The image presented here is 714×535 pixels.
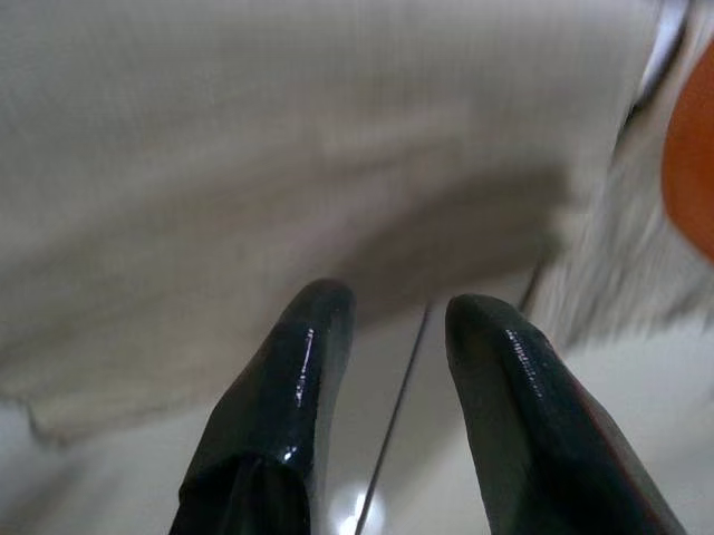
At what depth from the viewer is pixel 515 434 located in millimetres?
64

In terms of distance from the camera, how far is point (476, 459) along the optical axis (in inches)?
3.29

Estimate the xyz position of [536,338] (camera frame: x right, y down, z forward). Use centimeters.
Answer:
(2.9, 1.2, 7.4)

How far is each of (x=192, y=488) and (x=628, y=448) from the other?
0.188ft

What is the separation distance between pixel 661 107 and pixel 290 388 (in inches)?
10.17

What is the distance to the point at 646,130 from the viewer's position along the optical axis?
0.794 feet

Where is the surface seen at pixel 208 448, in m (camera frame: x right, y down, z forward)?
(-0.020, 0.024, 0.061)

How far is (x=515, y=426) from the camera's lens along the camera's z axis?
0.209 ft

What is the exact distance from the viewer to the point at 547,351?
0.071 metres

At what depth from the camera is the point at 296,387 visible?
6.4cm

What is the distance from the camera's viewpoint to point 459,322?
0.092 metres

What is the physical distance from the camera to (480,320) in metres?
0.082

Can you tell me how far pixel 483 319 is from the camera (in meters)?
0.081

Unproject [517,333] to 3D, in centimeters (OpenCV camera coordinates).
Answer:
(2.6, 1.1, 7.4)
